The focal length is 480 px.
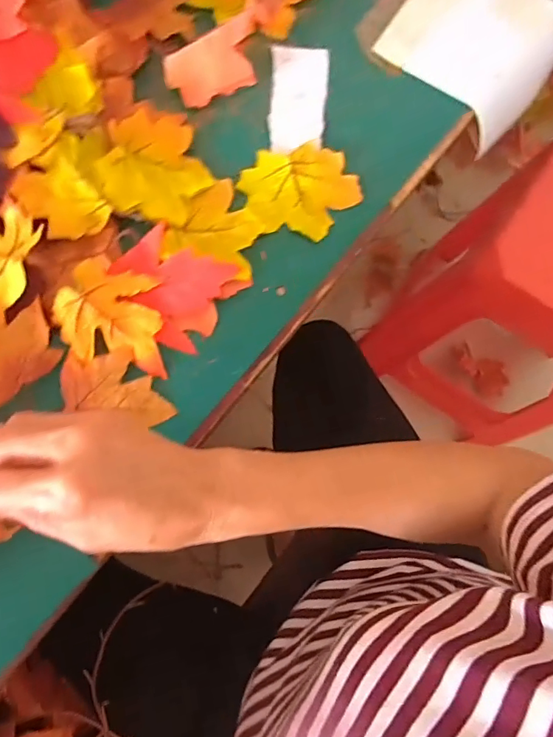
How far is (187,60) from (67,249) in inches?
7.21

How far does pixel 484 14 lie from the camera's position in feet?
1.620

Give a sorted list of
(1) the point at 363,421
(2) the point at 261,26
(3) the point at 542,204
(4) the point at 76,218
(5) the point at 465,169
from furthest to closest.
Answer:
(5) the point at 465,169
(3) the point at 542,204
(1) the point at 363,421
(2) the point at 261,26
(4) the point at 76,218

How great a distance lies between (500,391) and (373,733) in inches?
41.44

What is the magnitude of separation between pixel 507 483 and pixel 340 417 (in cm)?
35.4

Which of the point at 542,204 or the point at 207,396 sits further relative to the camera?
the point at 542,204

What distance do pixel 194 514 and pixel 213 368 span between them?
0.133 m

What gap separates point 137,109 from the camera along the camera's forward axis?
393mm

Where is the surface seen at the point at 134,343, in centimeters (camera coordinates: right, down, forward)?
(-10.6, -1.7, 34.6)

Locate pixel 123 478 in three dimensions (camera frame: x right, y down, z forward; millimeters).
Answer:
(-74, 54, 220)

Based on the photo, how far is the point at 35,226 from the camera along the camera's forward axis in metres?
0.336

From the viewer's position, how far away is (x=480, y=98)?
0.532 m

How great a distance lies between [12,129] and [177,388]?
219 millimetres

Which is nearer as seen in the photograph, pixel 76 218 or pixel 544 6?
pixel 76 218

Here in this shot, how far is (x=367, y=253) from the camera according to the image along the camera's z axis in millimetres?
1176

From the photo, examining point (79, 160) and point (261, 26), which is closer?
point (79, 160)

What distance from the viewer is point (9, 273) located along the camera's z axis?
31.9cm

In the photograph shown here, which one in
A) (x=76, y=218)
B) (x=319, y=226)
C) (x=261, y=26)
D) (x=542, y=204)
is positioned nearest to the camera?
(x=76, y=218)

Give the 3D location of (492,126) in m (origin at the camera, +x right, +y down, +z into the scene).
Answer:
(0.222, -0.251, 0.545)

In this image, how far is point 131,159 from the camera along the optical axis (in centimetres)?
36.8

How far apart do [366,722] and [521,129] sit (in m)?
1.371

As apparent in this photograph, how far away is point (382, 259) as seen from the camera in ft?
3.967

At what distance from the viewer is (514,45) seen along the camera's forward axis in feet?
1.673
